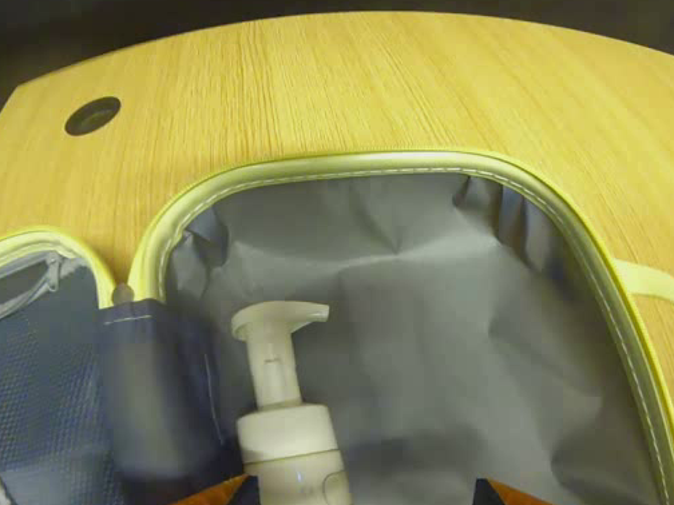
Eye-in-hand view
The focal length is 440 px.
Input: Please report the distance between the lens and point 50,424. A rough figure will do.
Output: 7 inches
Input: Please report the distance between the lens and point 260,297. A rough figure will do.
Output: 10 inches
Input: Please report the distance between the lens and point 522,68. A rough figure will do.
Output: 16 inches
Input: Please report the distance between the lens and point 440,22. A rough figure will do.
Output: 17 inches
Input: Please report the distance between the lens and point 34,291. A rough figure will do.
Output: 8 inches
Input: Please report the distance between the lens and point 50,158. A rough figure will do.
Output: 13 inches
